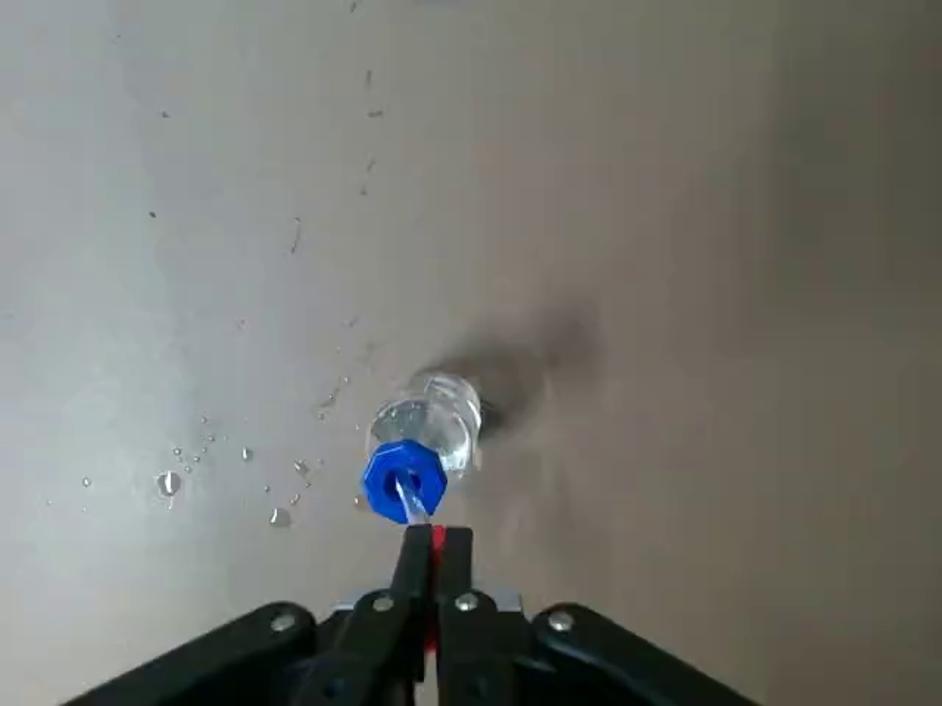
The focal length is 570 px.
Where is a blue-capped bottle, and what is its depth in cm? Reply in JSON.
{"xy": [423, 433], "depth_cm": 26.1}
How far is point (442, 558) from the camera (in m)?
0.131
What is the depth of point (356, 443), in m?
0.354
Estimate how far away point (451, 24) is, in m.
0.303
